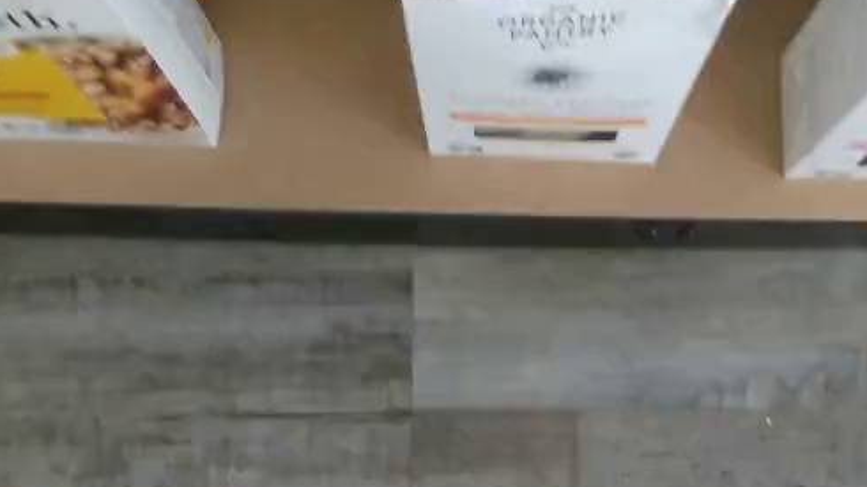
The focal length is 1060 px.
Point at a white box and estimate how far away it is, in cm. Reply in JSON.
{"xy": [552, 52], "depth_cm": 42.9}
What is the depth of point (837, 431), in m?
0.611
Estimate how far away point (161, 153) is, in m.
0.572
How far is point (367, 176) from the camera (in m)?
0.567
